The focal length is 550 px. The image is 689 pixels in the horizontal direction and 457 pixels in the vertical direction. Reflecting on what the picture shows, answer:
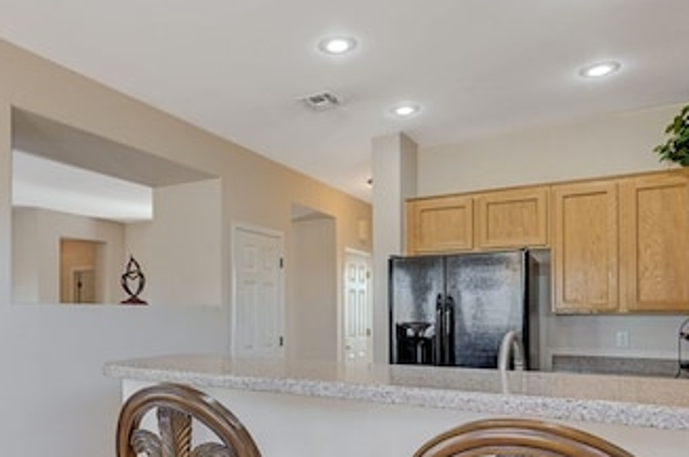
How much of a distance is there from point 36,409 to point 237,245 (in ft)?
6.44

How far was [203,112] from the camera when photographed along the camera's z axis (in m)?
3.63

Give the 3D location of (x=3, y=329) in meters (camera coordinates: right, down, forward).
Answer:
(-1.62, 0.48, 2.40)

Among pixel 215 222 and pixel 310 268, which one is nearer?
pixel 215 222

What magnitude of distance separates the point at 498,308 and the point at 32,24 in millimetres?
2984

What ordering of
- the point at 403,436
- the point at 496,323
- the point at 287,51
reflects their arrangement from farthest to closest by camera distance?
the point at 496,323 > the point at 287,51 > the point at 403,436

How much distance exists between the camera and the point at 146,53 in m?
2.81

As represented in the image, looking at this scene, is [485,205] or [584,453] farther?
[485,205]

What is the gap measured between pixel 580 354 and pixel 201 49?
3.25 m

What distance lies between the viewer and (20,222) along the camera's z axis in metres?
6.86

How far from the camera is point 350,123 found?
13.1 ft

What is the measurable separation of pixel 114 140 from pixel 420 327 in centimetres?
227

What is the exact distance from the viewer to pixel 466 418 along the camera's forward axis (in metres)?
1.29

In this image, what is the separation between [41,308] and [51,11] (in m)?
1.38

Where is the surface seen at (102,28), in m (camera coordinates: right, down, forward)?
(-1.12, -0.90, 2.55)

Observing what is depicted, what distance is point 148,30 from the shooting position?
8.52 ft

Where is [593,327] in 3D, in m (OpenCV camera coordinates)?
(1.72, 0.73, 4.14)

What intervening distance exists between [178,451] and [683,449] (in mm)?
1025

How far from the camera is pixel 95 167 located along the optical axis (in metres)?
3.70

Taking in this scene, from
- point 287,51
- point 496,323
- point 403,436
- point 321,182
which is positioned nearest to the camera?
point 403,436

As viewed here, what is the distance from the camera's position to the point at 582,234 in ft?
12.9

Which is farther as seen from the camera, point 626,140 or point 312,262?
point 312,262

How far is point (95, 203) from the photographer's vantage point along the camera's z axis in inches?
258
